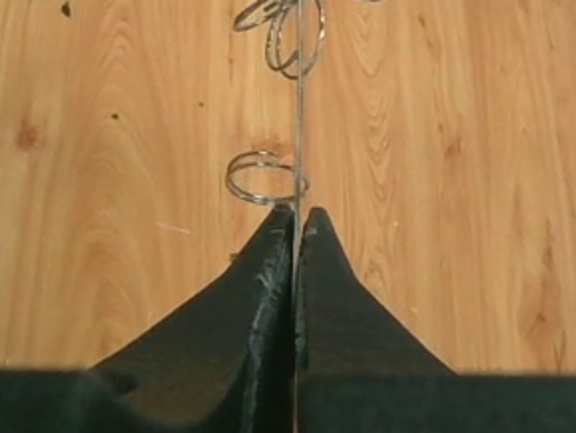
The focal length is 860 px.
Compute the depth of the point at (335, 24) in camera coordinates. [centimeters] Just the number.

65.9

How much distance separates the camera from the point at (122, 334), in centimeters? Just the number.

51.3

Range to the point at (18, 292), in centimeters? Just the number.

48.4

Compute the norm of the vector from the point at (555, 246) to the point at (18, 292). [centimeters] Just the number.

46.3

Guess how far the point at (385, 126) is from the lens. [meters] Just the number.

0.666

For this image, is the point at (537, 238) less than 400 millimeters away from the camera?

No

